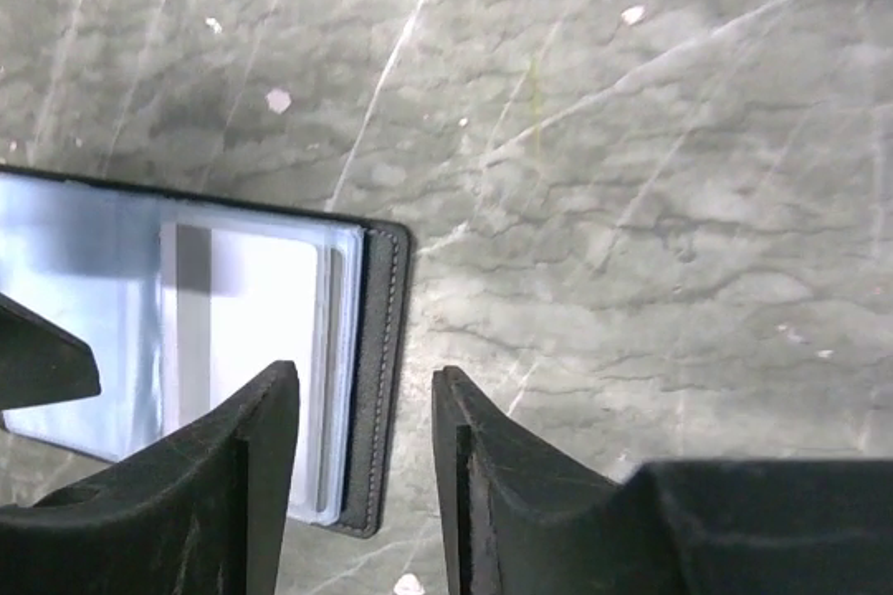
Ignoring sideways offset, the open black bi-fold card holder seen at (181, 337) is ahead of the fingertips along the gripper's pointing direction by 4.2 cm.
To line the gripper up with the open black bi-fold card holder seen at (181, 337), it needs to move 6.4 cm left.
